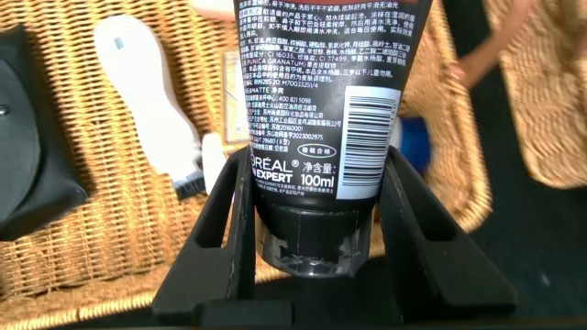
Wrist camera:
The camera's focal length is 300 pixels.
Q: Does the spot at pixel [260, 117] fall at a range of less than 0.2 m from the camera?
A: yes
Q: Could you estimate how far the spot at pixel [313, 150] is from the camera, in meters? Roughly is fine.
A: approximately 0.09 m
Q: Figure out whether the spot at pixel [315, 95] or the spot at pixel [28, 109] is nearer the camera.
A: the spot at pixel [315, 95]
